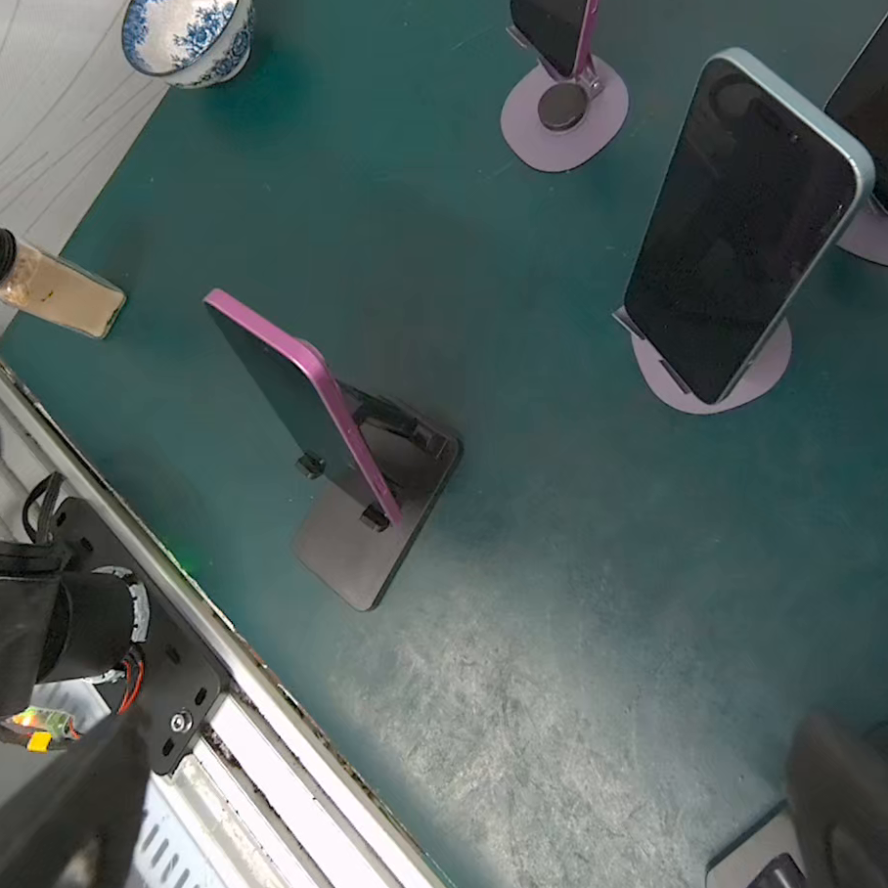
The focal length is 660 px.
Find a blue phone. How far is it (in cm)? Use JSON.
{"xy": [734, 236], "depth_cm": 25.9}
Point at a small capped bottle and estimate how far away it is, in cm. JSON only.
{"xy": [38, 281], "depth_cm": 48.1}
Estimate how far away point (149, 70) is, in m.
0.54
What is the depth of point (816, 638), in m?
0.33
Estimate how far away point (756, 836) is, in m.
0.31
